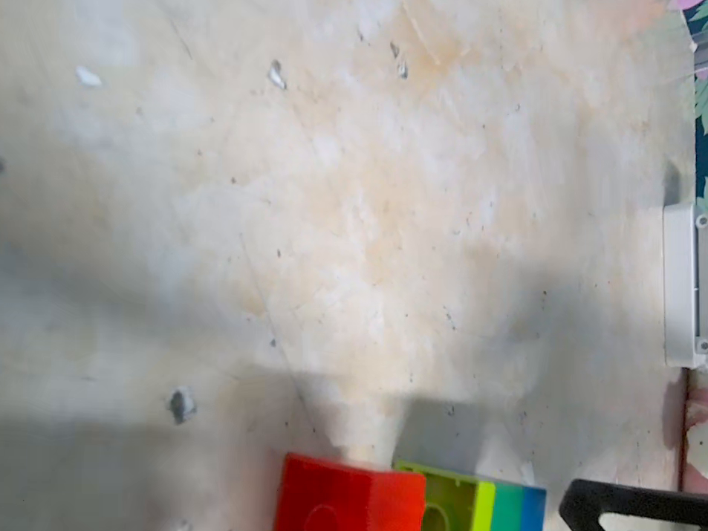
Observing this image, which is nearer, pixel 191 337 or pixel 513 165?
pixel 191 337

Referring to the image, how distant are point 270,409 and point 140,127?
6.5cm

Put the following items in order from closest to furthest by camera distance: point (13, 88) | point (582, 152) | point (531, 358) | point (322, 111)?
1. point (13, 88)
2. point (322, 111)
3. point (531, 358)
4. point (582, 152)

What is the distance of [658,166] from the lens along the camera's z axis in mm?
445

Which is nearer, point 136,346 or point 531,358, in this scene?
point 136,346

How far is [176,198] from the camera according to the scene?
4.50 inches

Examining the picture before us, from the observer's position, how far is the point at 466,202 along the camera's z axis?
7.77 inches

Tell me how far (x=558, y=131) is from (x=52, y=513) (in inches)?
10.60

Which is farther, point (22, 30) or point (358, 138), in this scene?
point (358, 138)

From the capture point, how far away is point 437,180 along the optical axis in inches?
7.28

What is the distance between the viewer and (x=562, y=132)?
276 mm

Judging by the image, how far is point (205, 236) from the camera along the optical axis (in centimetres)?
11.8

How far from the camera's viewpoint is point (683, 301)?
432mm

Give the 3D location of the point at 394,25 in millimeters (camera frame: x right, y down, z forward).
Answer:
(15, -74, 175)

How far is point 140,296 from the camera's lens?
10.7cm

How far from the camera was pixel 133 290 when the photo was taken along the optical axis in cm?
10.6

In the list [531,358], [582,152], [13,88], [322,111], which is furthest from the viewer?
[582,152]

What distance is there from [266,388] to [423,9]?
0.138 metres

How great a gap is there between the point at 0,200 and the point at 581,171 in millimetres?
285

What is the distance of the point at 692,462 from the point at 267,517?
45.9 centimetres

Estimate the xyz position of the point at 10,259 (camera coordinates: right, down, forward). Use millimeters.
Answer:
(-58, 0, 93)

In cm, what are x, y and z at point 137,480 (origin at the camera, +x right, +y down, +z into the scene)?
(-4.3, 4.1, 10.2)

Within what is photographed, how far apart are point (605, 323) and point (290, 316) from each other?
25.7cm
